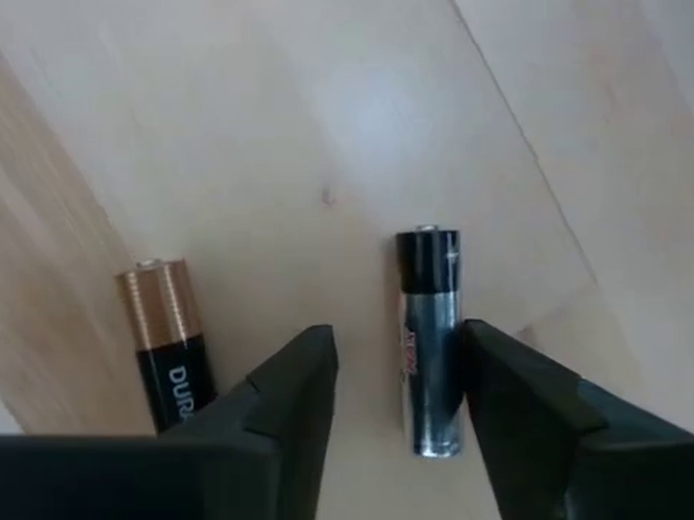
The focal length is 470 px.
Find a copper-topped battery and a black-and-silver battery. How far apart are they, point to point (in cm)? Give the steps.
Copper-topped battery: at (172, 346), depth ≈ 8.8 cm
Black-and-silver battery: at (430, 346), depth ≈ 9.4 cm
Gap in the image plane ≈ 5.0 cm
Depth gap = 9.4 - 8.8 = 0.6 cm
Straight-line distance = sqrt(gap in the image plane^2 + depth gap^2) = sqrt(5.0^2 + 0.6^2) = 5.0 cm
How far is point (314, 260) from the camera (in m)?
0.101
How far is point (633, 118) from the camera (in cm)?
11.3
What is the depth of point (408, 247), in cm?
9.4
